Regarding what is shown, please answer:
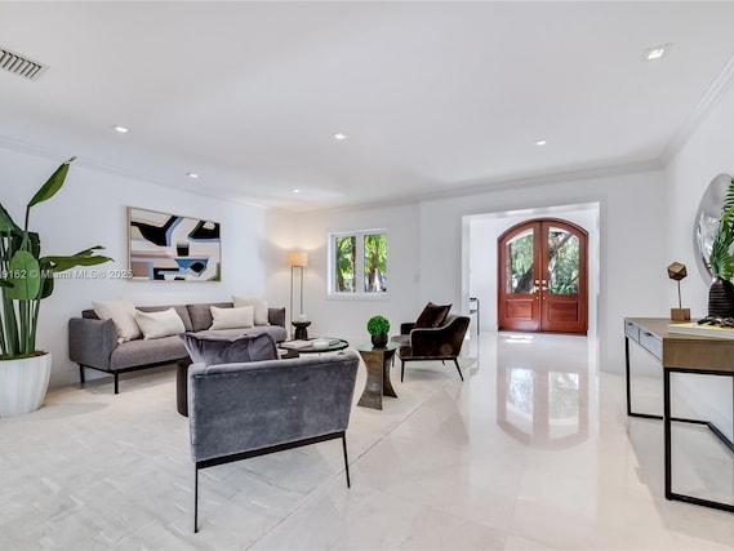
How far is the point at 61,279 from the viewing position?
4123 mm

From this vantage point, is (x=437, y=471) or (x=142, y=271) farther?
(x=142, y=271)

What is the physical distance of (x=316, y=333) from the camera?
699 cm

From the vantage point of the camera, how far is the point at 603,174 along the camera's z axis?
444cm

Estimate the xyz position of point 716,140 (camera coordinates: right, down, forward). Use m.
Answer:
(2.72, -1.05, 2.69)

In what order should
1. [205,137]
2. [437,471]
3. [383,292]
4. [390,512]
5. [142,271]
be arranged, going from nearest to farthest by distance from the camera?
[390,512] < [437,471] < [205,137] < [142,271] < [383,292]

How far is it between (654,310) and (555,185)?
1.97m

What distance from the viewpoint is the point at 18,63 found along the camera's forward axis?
2.43m

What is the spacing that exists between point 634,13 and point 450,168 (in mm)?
2660

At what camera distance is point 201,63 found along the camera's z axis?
2.40 m

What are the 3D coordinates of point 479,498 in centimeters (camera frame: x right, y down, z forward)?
(58, 115, 183)

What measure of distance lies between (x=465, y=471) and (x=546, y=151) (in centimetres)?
340

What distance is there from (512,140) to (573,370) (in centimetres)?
293

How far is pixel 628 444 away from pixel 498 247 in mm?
6318

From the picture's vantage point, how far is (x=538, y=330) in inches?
310

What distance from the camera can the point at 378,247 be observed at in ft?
21.8

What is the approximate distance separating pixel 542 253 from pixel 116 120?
766 cm

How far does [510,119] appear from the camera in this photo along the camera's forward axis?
313cm

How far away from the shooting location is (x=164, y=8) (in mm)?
1916

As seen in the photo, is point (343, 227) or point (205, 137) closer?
point (205, 137)

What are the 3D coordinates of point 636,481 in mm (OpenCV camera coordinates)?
(1504, 1150, 1941)

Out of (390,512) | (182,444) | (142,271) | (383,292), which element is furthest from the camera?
(383,292)

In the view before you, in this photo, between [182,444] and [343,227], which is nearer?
[182,444]
